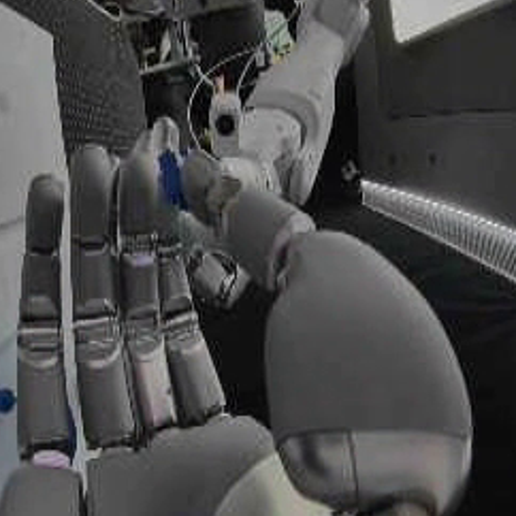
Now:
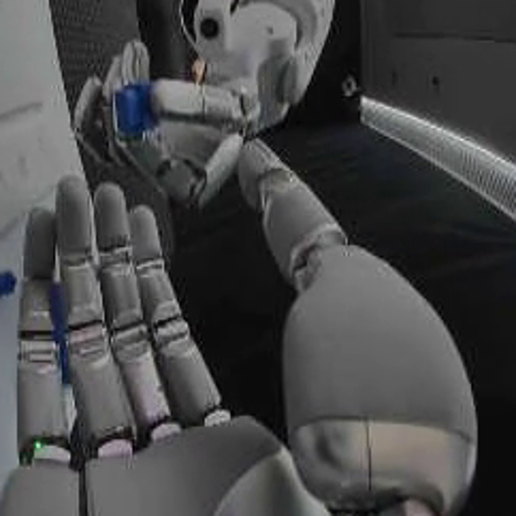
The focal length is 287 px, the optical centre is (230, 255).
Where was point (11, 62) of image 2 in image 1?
[18, 169]
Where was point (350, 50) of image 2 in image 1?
[349, 136]
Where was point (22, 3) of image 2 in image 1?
[30, 106]
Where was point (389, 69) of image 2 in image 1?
[386, 151]
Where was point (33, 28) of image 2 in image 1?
[41, 133]
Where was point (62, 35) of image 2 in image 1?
[71, 138]
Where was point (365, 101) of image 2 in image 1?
[365, 183]
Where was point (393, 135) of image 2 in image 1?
[394, 216]
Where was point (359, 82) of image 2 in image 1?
[358, 165]
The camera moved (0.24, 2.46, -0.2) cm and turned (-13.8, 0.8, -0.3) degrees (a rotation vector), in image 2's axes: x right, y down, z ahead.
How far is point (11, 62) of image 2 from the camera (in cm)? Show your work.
Same point in image 1: (18, 169)
Lens distortion: too large to triangulate
Depth ≈ 17.5 cm
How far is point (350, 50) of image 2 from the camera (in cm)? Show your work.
Same point in image 1: (349, 136)
Lens distortion: too large to triangulate
Depth ≈ 247.4 cm
